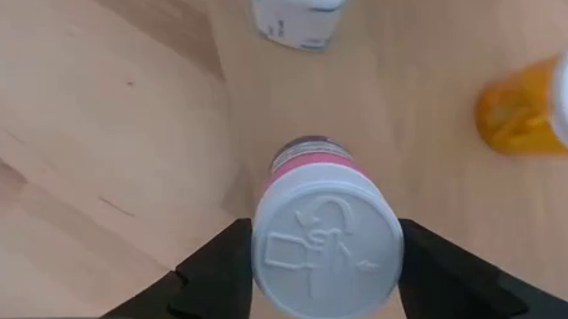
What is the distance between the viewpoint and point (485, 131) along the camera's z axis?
18.4cm

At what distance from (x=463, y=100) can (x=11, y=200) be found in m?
0.258

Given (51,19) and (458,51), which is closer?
(458,51)

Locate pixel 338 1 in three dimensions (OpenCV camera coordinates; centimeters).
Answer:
(1.9, -5.3, 13.6)

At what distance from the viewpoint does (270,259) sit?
0.095m

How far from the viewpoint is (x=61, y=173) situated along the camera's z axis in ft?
0.782

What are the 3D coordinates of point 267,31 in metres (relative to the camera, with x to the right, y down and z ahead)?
(-0.007, -0.057, 0.180)

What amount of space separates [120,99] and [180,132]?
4.0 centimetres

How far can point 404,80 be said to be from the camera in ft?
0.627

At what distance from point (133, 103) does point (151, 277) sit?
0.104m

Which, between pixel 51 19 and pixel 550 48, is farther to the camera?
pixel 51 19

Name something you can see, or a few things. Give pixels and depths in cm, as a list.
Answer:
- shelf (83, 89): 23.9 cm

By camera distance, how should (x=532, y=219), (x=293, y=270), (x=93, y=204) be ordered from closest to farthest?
(x=293, y=270)
(x=532, y=219)
(x=93, y=204)

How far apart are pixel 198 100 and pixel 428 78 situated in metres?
0.129

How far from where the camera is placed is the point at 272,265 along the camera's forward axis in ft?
0.314

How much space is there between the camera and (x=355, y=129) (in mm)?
191

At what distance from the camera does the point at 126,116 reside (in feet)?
0.781

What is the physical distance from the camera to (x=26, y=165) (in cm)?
23.9
